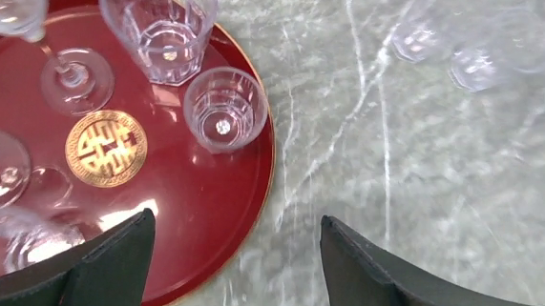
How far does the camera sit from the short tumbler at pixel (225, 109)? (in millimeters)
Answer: Depth: 353 millimeters.
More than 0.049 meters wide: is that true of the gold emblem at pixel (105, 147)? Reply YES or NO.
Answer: YES.
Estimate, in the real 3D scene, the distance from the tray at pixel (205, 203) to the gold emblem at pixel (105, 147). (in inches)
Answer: My estimate is 4.1 inches.
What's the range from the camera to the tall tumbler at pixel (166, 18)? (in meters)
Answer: 0.352 meters.
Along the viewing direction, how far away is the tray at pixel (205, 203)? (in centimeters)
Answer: Somewhere near 34.4 centimeters.
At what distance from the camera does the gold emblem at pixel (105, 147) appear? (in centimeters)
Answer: Roughly 33.8 centimeters from the viewpoint.
